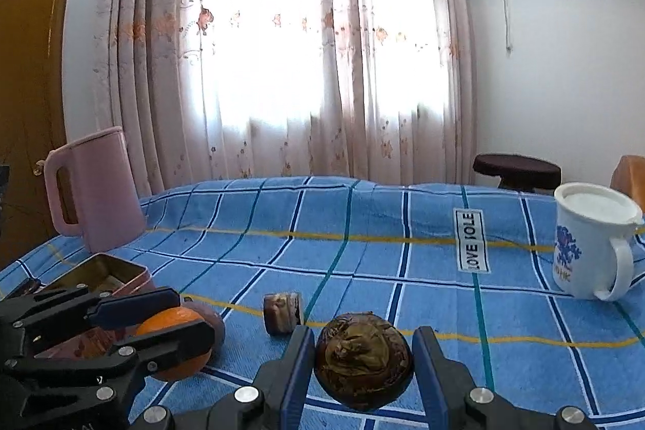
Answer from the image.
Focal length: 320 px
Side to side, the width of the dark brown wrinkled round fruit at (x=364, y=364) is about 39 millimetres.
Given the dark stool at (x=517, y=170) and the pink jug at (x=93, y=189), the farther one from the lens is the dark stool.
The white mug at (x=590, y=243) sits 233 millimetres from the camera.
